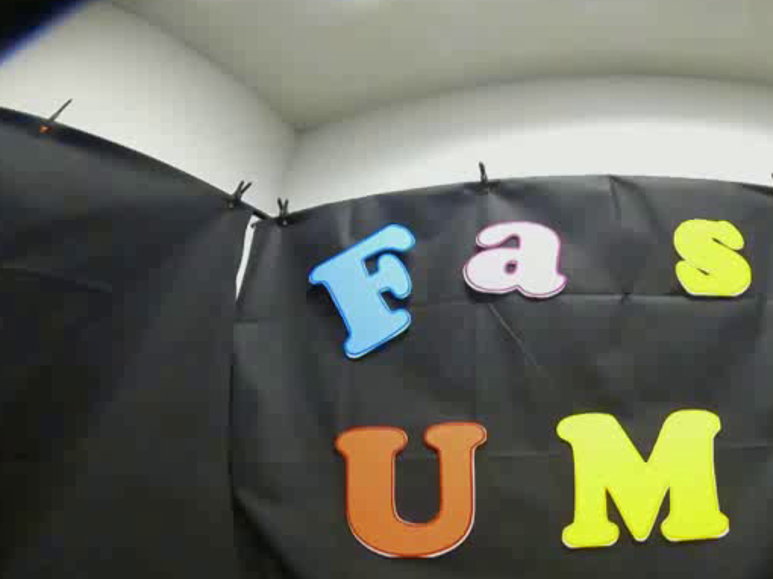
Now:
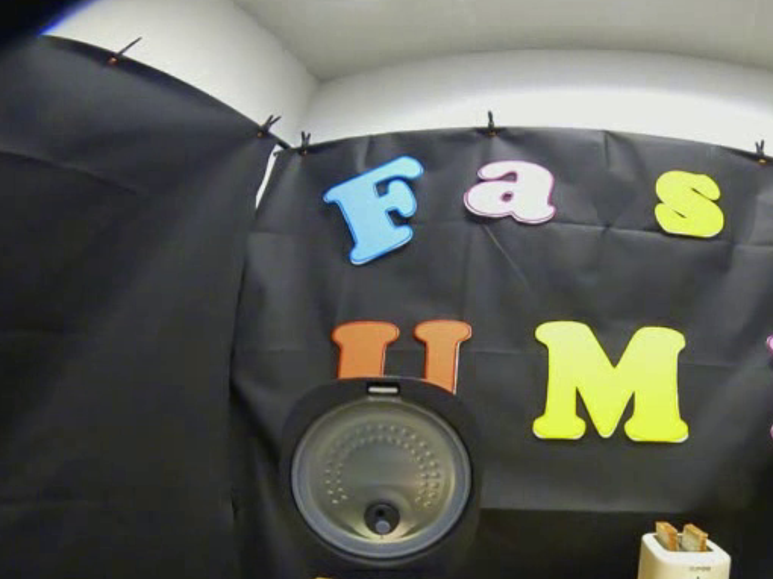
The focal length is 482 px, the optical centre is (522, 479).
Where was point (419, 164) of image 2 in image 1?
[409, 233]
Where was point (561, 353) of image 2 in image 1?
[587, 451]
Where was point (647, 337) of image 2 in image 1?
[679, 422]
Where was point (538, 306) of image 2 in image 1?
[557, 396]
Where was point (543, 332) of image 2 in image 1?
[565, 428]
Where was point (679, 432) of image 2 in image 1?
[720, 527]
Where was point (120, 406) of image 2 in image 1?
[117, 534]
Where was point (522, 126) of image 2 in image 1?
[518, 177]
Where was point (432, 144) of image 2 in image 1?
[421, 208]
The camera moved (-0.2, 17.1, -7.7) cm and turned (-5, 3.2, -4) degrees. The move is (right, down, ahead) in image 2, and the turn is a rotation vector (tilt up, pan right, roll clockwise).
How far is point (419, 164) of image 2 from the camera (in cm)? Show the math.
Match in image 1: (409, 233)
Lens distortion: too large to triangulate
Depth by eye ≈ 99.5 cm
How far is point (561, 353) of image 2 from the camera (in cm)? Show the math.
Match in image 1: (587, 451)
Lens distortion: too large to triangulate
Depth by eye ≈ 103.8 cm
